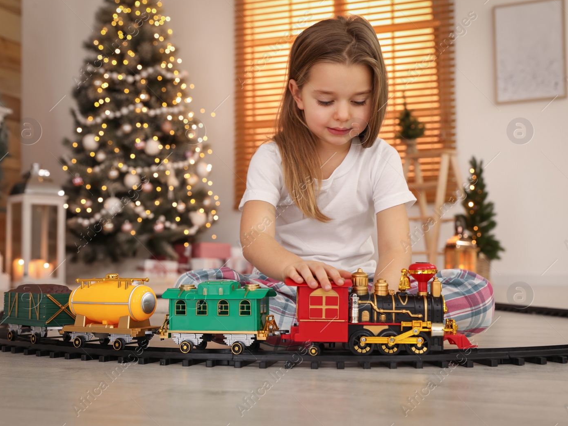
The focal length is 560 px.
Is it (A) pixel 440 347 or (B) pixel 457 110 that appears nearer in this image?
(A) pixel 440 347

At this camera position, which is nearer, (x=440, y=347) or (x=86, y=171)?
(x=440, y=347)

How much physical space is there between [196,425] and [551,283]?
4353mm

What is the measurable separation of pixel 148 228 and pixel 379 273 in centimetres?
318

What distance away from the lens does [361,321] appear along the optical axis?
115 cm

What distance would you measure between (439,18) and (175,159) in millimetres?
2546

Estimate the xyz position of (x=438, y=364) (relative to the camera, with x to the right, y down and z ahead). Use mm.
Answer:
(313, 307, 1135)

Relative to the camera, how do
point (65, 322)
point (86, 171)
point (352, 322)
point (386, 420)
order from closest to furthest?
point (386, 420) → point (352, 322) → point (65, 322) → point (86, 171)

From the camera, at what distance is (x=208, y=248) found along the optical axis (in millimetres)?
4377

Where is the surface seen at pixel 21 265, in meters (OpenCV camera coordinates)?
(-1.81, 0.36, 3.80)

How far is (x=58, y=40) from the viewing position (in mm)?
5258

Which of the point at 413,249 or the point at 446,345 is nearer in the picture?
the point at 446,345

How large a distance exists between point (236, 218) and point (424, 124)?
1.86 meters

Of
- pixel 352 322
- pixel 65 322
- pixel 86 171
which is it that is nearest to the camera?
pixel 352 322

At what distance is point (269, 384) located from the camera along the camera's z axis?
38.5 inches

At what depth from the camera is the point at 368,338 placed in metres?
1.15

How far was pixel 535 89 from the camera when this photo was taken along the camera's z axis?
4584mm

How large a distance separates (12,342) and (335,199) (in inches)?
36.7

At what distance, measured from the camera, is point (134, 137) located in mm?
4247

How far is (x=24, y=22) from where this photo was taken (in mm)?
5035

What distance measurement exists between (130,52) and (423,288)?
370 centimetres

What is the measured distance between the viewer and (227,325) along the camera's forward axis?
1171mm

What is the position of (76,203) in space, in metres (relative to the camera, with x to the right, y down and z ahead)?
(-1.61, -0.08, 4.30)
